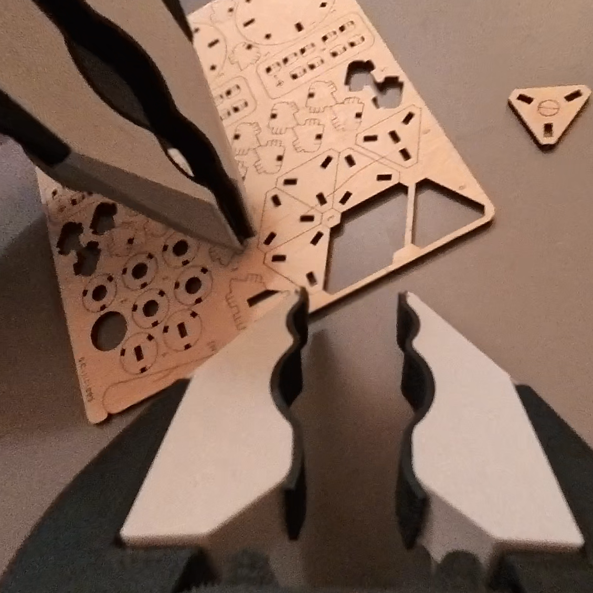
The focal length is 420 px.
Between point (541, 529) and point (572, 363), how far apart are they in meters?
0.090

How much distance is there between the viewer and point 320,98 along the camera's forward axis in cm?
20.0

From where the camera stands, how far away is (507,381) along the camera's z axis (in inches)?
3.38

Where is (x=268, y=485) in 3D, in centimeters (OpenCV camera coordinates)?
(-0.4, 3.2, 6.9)

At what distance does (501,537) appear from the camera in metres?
0.056

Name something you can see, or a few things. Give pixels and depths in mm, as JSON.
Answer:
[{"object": "sheet", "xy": [374, 156], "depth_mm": 180}]

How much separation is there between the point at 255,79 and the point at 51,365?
0.162 meters

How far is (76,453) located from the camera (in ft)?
0.598

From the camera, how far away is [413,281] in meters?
0.157

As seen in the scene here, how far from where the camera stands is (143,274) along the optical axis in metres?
0.202

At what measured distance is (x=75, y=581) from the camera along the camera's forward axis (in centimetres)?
5.9

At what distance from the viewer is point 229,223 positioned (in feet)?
0.553

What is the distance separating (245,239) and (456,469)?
140mm

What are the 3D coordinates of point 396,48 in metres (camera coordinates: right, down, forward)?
(0.048, -0.111, 0.198)
